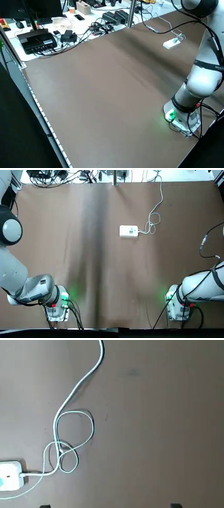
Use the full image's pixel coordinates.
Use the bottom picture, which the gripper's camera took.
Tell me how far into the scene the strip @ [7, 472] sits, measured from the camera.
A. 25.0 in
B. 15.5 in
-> A. 25.0 in
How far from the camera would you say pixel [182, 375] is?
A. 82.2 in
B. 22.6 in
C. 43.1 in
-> B. 22.6 in
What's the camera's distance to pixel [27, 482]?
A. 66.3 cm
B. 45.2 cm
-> A. 66.3 cm
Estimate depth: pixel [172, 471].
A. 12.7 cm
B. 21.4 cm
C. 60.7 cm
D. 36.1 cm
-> C. 60.7 cm
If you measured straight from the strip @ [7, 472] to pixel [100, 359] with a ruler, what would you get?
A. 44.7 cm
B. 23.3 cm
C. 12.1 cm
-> A. 44.7 cm
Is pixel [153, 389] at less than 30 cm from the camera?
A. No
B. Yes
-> A. No
